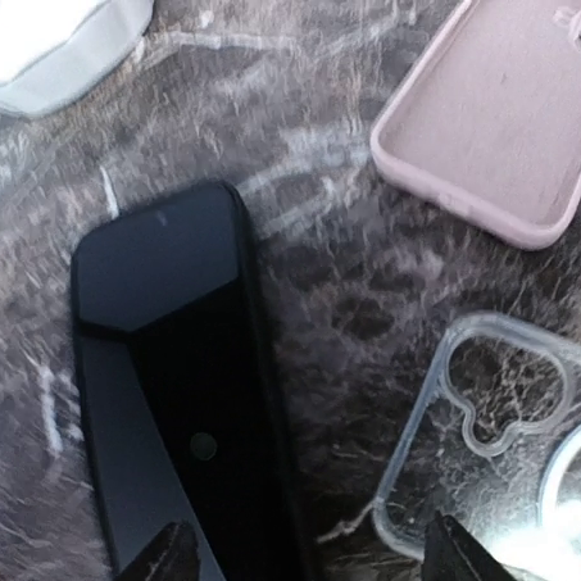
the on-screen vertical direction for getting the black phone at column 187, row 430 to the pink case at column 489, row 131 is up
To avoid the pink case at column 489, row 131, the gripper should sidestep left.
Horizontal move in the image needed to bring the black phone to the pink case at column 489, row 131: right.
